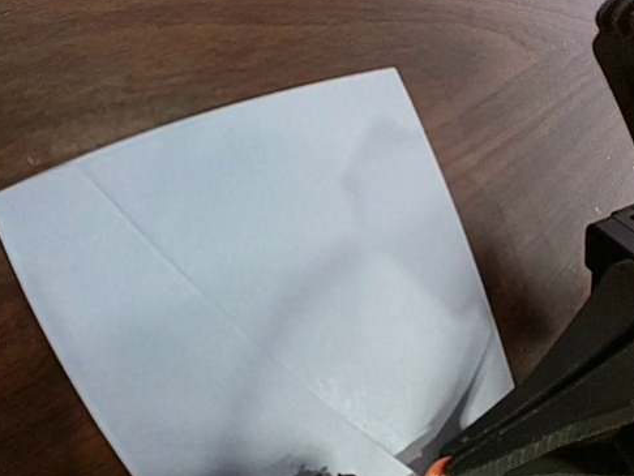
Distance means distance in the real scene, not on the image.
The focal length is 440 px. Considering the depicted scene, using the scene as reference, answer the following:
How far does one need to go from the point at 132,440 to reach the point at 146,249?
0.122 feet

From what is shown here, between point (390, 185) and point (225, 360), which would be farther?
point (390, 185)

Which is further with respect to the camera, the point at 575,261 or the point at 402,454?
the point at 575,261

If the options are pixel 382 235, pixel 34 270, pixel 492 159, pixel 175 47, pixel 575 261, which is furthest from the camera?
pixel 575 261

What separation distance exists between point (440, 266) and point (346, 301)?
0.035 metres

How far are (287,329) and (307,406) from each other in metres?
0.018

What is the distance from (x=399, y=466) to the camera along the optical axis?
10.5cm

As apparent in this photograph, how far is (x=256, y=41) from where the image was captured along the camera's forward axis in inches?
3.97

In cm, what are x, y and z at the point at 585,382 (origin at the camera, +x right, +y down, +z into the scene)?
(6.6, 3.5, 9.1)

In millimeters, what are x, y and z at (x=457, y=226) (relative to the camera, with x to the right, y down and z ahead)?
(43, -4, 130)

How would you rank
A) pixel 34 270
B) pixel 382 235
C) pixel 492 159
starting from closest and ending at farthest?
pixel 34 270
pixel 382 235
pixel 492 159

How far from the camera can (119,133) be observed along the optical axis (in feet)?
0.266

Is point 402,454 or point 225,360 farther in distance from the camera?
point 402,454

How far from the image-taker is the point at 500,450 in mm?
95

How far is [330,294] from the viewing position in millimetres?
102

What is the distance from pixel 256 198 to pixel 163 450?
0.184 feet

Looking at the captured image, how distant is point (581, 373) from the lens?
0.096 meters

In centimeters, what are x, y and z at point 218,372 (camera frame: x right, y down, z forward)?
(-2.0, 2.7, 8.5)

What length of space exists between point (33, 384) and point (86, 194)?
1.44 inches

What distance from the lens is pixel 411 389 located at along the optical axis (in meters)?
0.111

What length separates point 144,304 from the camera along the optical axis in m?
0.079

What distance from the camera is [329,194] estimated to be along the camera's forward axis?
106 millimetres

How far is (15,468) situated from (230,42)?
0.334ft
